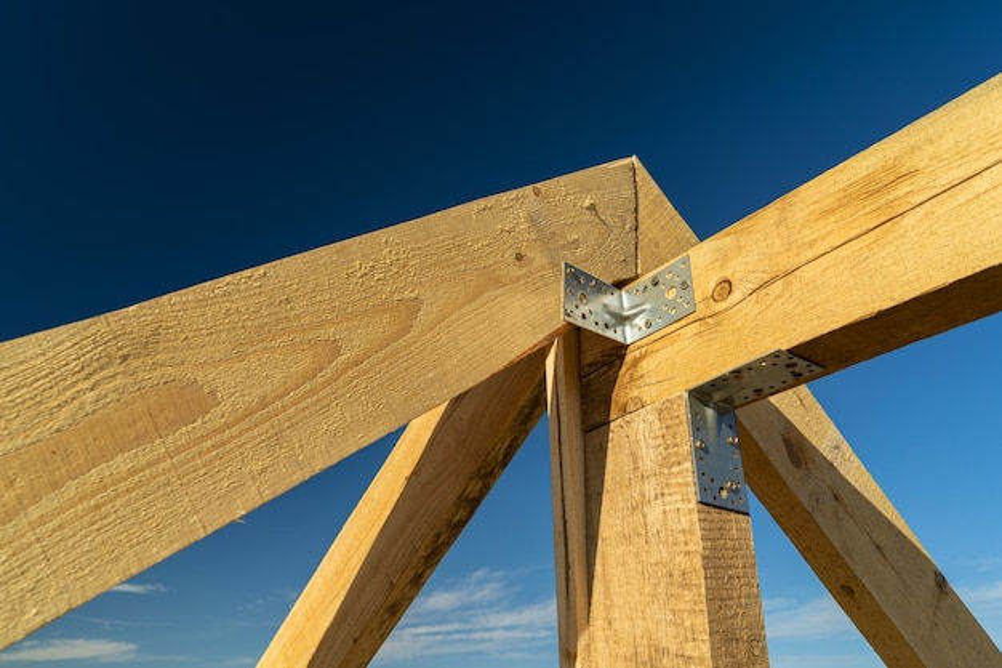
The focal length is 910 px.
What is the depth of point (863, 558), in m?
0.80
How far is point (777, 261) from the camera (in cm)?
62.7
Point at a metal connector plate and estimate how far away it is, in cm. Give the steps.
Location: (725, 423)
Endpoints: (698, 497), (775, 351)
Span in pixels = sqrt((775 - 698)^2 + (497 - 351)^2) = 165 px
Real span: about 11.5 cm
Distance = focal length * real span / span in pixels = 910 * 11.5 / 165 = 63.4 cm
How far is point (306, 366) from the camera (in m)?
0.55
